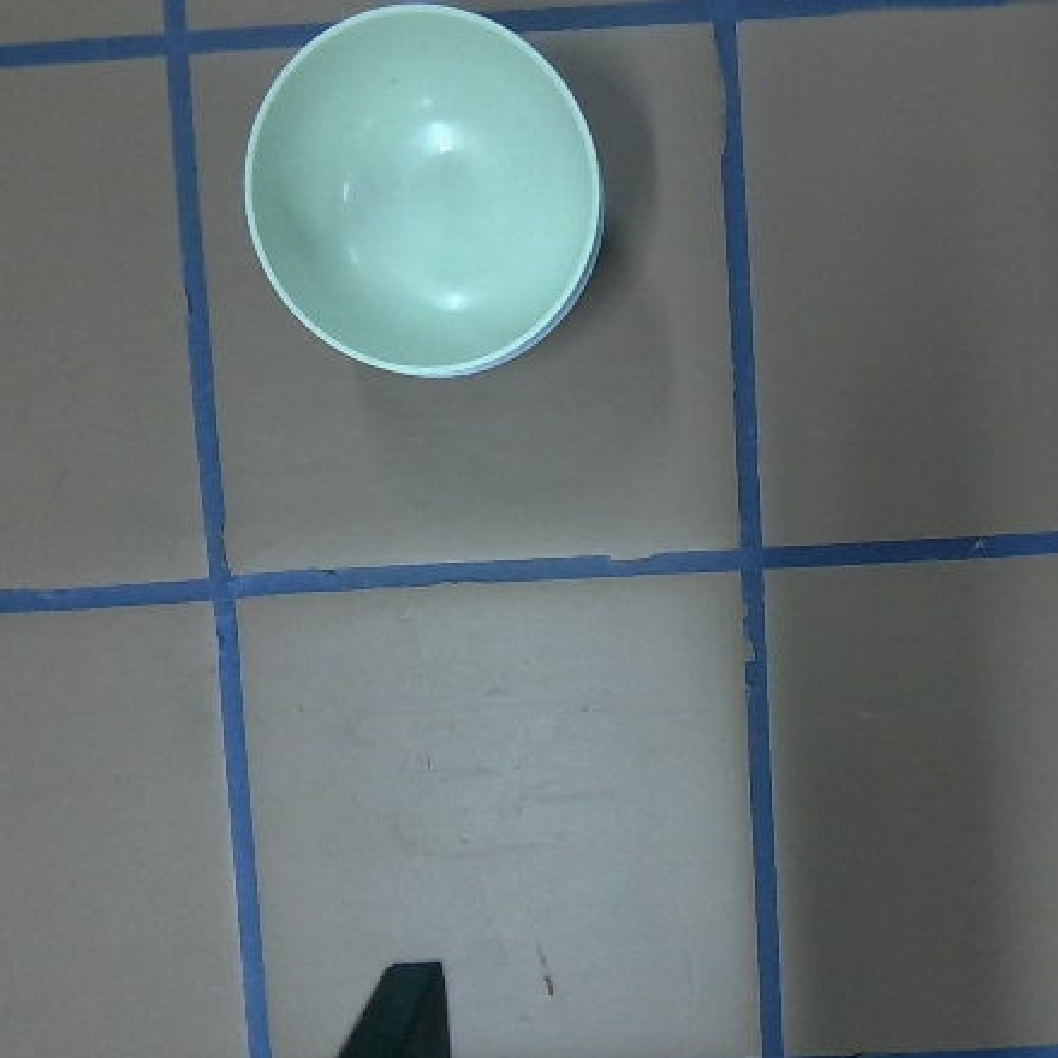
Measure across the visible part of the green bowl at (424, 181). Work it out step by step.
True size ≈ 13.8 cm
Edges: (246, 191), (599, 191)
Size in pixels = 599 - 246 = 353 px
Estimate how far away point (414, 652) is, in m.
0.510
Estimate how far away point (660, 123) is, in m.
0.490
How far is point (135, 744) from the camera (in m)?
0.515
